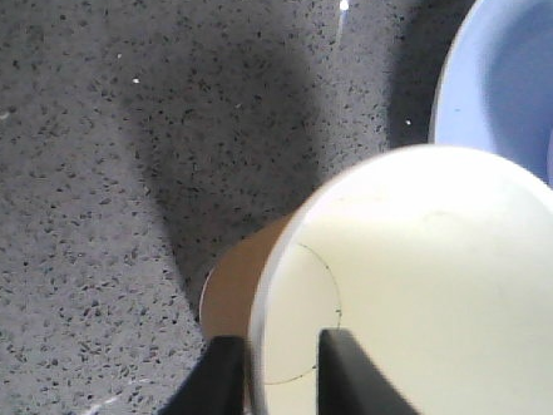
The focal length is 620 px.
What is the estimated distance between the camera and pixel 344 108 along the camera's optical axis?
268 mm

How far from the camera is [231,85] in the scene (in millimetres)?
254

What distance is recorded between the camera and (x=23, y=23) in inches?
9.20

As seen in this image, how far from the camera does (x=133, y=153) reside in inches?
9.44

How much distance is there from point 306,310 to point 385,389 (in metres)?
0.16

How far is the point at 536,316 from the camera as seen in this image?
6.20 inches

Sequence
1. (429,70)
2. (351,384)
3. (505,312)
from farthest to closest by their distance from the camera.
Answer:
(429,70) → (505,312) → (351,384)

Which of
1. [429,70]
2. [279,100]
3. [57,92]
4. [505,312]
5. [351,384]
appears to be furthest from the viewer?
[429,70]

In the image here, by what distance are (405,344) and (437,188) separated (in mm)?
64

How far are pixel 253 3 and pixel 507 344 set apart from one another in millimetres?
171

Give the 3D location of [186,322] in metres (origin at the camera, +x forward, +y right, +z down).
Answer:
(0.239, -0.035, 0.045)

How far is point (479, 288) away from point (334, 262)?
7.3 centimetres

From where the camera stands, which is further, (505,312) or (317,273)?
(317,273)

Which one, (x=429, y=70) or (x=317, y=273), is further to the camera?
(x=429, y=70)

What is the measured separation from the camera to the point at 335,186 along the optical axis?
0.414 feet

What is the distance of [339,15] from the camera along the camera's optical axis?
0.894 ft

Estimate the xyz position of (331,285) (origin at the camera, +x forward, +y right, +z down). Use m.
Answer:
(0.250, 0.022, 0.032)

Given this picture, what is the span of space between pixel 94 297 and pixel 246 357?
0.13 m

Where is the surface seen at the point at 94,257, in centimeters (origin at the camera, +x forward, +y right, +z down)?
(23.2, -6.8, 1.9)

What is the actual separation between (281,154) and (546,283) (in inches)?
5.06

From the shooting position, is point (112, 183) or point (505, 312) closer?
point (505, 312)

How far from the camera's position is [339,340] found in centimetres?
11.0

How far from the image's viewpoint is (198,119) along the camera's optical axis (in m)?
0.25
